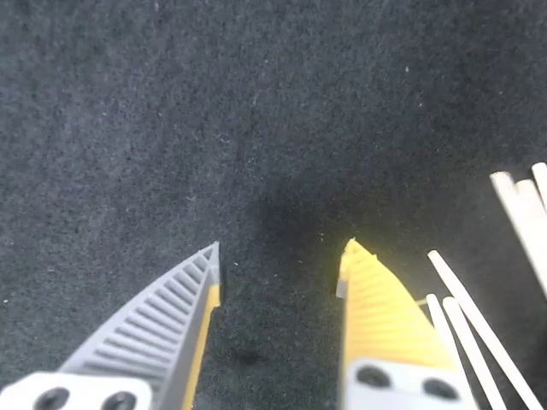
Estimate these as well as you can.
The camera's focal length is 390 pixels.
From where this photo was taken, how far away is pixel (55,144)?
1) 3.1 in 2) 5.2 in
2
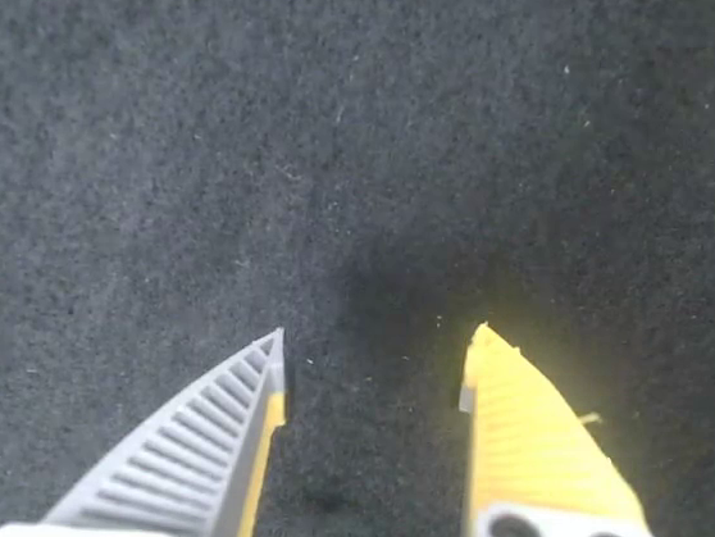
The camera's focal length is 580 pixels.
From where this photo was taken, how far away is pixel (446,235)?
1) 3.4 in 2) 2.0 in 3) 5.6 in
3
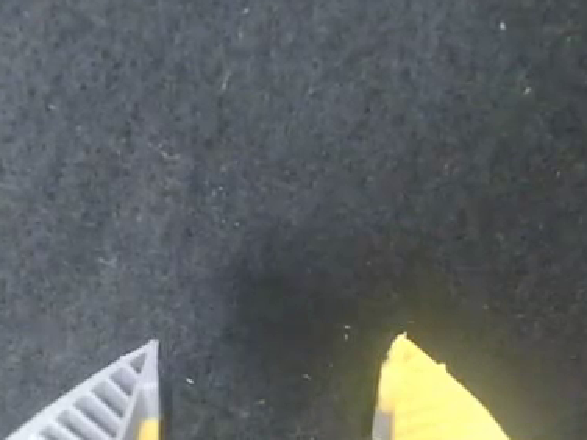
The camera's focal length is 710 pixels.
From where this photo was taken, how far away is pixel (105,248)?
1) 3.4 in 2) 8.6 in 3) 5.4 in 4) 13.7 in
3
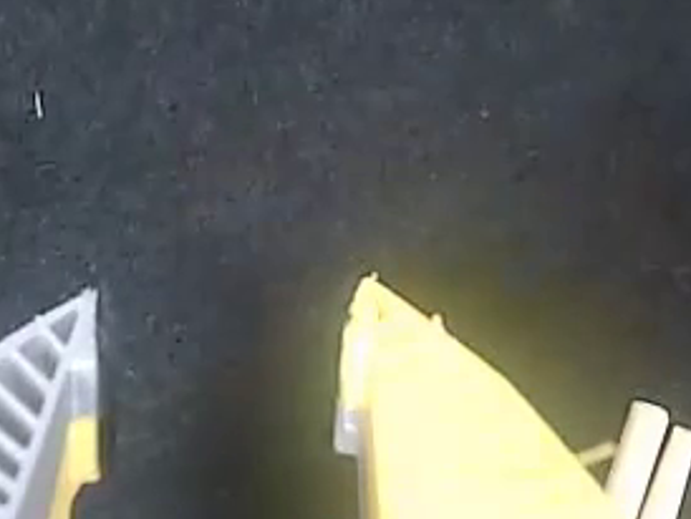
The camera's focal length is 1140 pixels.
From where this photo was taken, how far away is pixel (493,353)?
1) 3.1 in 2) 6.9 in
2
